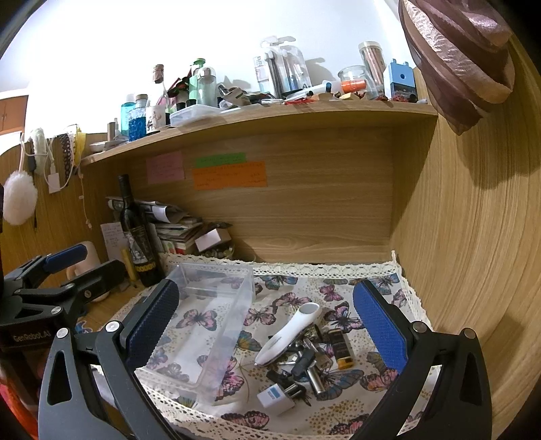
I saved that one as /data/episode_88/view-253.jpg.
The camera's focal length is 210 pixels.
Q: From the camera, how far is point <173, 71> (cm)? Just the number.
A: 46.9
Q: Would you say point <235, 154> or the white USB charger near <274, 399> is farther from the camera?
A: point <235, 154>
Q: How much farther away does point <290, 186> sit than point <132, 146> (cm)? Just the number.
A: 17.9
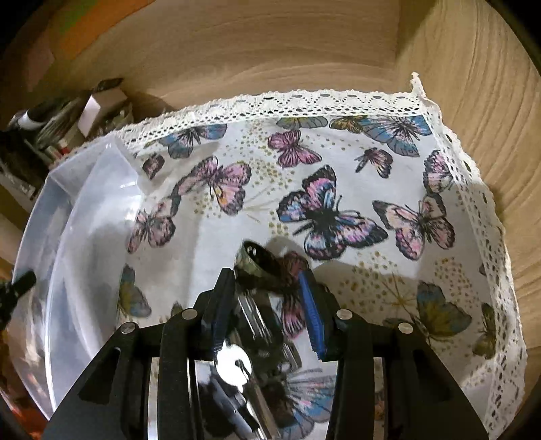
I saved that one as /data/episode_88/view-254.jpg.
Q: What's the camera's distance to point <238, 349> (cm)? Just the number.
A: 10.1
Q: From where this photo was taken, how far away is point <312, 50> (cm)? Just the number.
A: 20.1
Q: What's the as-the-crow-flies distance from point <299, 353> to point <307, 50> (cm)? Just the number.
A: 32.6
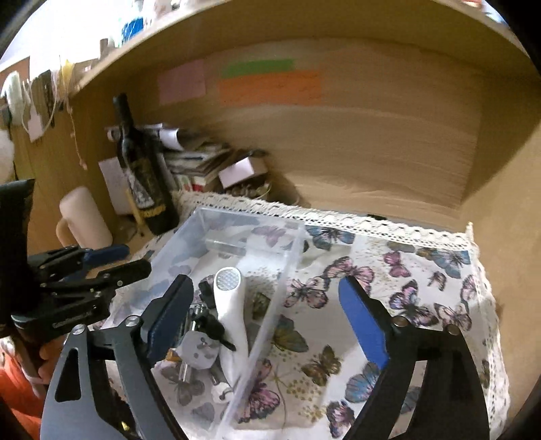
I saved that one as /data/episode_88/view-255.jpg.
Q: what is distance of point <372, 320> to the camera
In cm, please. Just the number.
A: 7.5
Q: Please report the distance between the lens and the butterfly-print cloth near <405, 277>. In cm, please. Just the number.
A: 25.1
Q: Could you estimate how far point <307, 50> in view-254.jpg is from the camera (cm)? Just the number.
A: 20.3
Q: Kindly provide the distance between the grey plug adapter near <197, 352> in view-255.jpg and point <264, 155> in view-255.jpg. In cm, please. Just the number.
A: 36.8
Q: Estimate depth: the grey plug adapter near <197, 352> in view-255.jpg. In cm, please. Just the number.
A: 16.9
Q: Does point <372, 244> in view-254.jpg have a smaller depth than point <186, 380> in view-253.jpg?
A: Yep.
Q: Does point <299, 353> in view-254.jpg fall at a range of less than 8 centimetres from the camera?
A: Nope.
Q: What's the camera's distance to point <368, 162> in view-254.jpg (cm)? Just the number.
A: 16.4
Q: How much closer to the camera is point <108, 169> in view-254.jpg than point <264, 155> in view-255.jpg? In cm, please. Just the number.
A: 24.9
